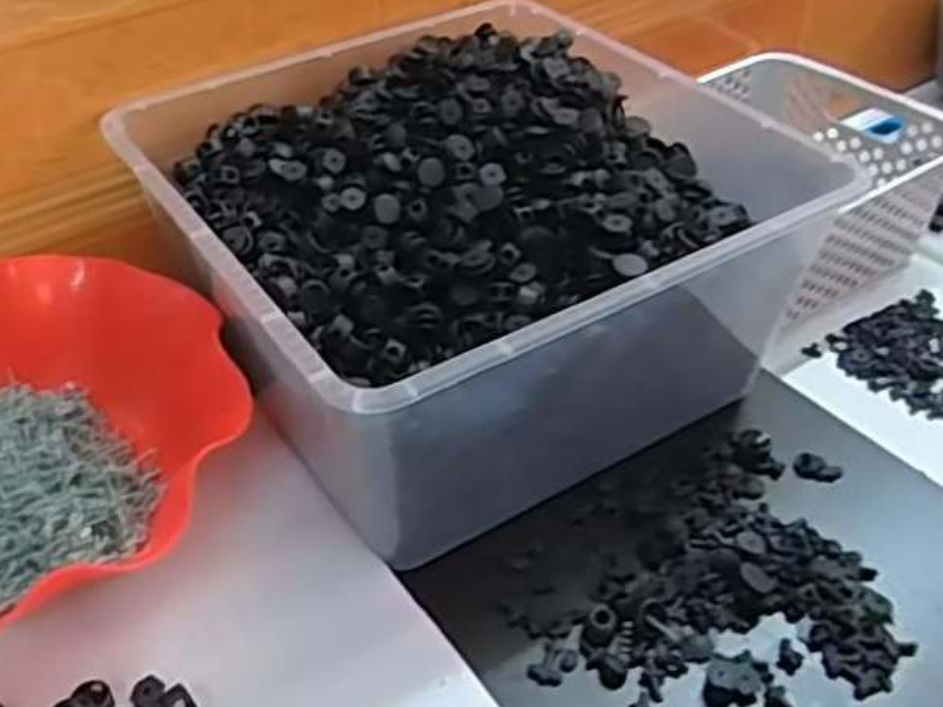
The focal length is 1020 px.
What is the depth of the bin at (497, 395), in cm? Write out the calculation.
Edge pixels: (294, 449), (848, 160)
Physical span ~ 34.8 cm
Span in the image = sqrt((848 - 294)**2 + (449 - 160)**2) = 625 px
Distance = focal length * physical span / span in the image = 1020 * 34.8 / 625 = 56.8 cm
